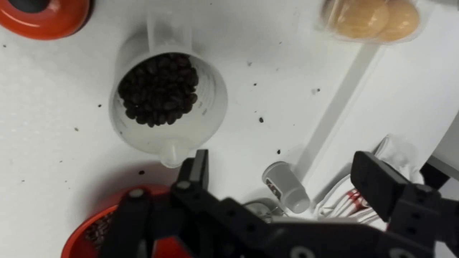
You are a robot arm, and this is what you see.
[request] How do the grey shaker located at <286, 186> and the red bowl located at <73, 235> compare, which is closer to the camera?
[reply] Pretty sure it's the red bowl.
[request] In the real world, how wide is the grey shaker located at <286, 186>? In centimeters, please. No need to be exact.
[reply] Just about 4 cm.
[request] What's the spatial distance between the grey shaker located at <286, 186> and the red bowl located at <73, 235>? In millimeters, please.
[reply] About 253 mm.
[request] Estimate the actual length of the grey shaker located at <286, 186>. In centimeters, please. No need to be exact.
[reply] It comes to about 8 cm.
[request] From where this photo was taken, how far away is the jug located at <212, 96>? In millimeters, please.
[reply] Around 213 mm.
